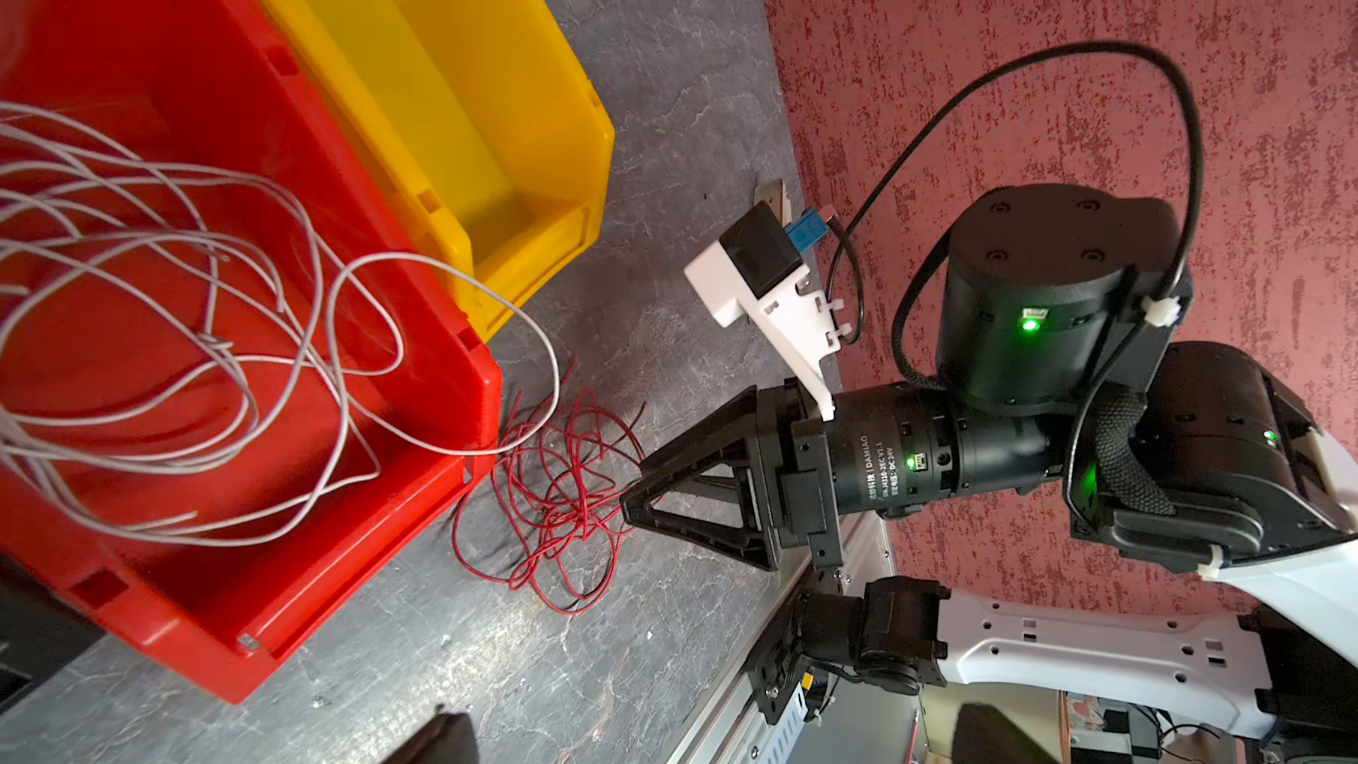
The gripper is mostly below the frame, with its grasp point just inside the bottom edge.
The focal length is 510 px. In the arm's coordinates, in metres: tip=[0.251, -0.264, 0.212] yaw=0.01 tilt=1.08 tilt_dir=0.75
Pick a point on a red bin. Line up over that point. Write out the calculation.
Red bin: at (374, 546)
Where the gripper would land: (326, 627)
Offset right in the image ≈ 0.001 m
Offset up in the image ≈ 0.031 m
Image right, in the arm's axes = (cos(yaw), sin(yaw)) = (cos(0.01), sin(0.01)) = (1.000, 0.010)
Image up, in the arm's axes = (-sin(yaw), cos(yaw)) = (-0.010, 1.000)
Move = offset right × image right + offset up × image up = 0.001 × (1.000, 0.010) + 0.031 × (-0.010, 1.000) = (0.001, 0.031) m
New position = tip + move = (0.251, -0.264) + (0.001, 0.031) = (0.252, -0.233) m
Length of the move = √(0.001² + 0.031²) = 0.031 m
Already lined up (within 0.02 m)? 0.031 ≥ 0.02, so no
